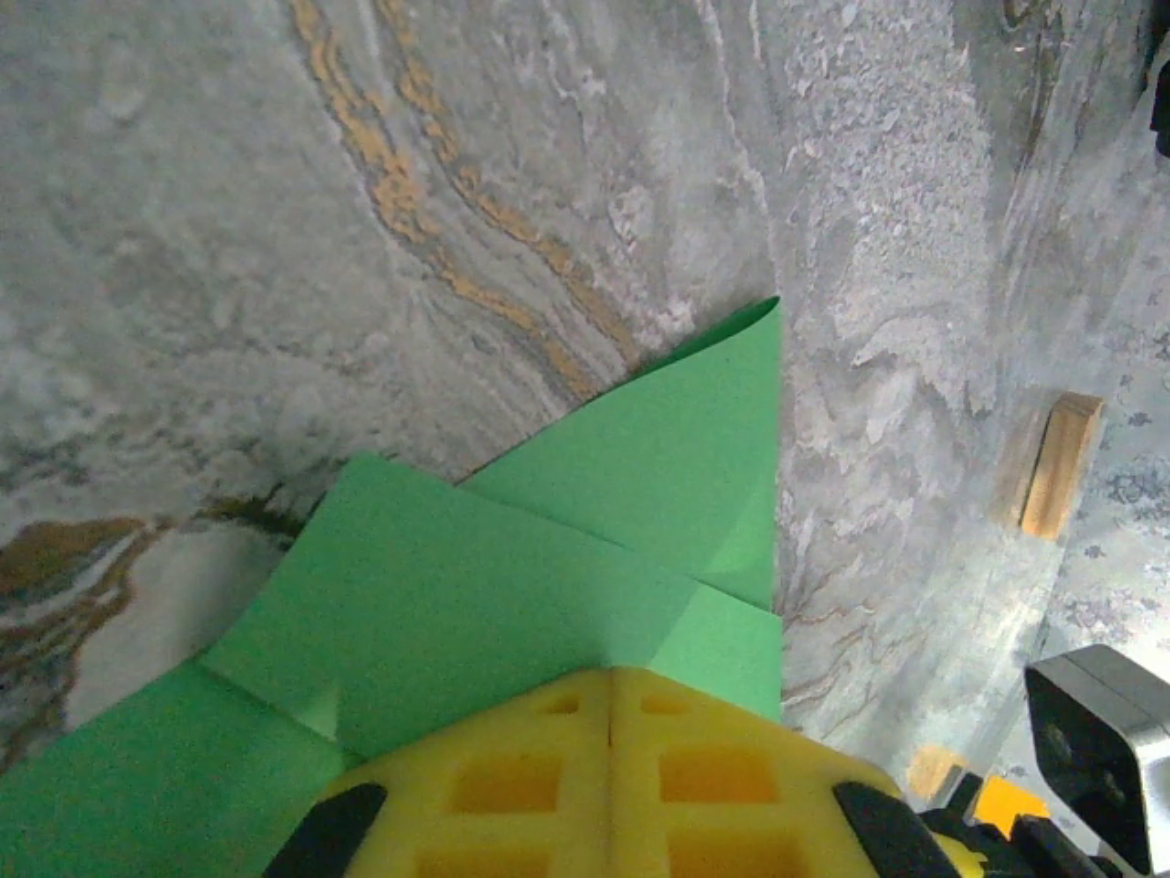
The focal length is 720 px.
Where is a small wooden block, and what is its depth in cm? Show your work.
Pixel: (1074, 416)
Endpoints: (1038, 537), (1081, 395)
Size in pixels = sqrt((1081 - 1038)^2 + (537 - 395)^2) = 148 px
Actual size ≈ 6.6 cm
Distance = focal length * actual size / size in pixels = 720 * 6.6 / 148 = 32.1 cm
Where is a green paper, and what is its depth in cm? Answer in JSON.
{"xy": [465, 599], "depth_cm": 6.8}
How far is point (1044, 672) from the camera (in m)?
0.197
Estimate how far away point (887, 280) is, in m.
0.129
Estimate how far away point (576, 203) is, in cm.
6.7
